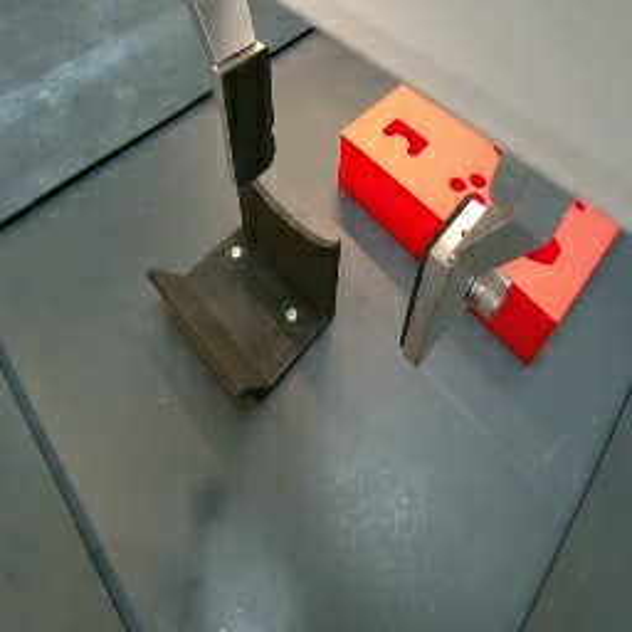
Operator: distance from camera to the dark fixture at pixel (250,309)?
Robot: 33.9 centimetres
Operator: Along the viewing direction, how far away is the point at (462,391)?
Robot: 31.5 centimetres
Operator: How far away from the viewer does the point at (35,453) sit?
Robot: 28.0 centimetres
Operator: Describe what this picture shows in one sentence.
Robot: A robot gripper's two fingers are seen above a dark grey surface, with a black curved holder fixed to it and a red block with cut-out shapes in its lighter top lying nearby.
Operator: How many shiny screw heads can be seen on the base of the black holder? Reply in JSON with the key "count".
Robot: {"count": 2}
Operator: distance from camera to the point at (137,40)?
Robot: 43.8 centimetres
